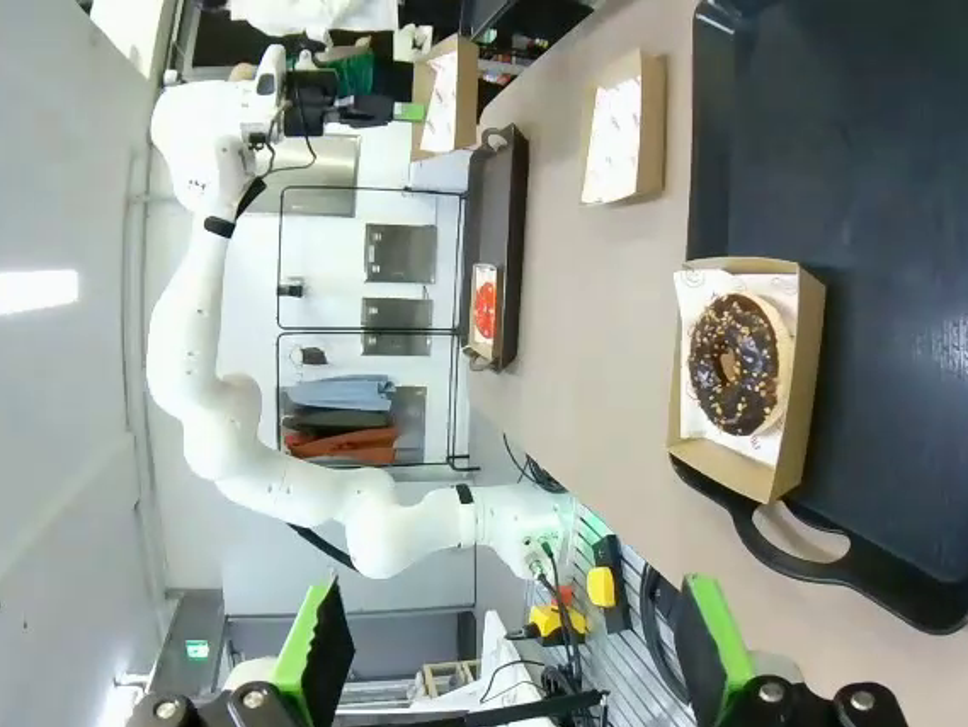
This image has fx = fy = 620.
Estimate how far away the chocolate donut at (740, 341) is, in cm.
39.4
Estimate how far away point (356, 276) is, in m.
4.125
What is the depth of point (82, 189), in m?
2.686
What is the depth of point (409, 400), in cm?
438.7
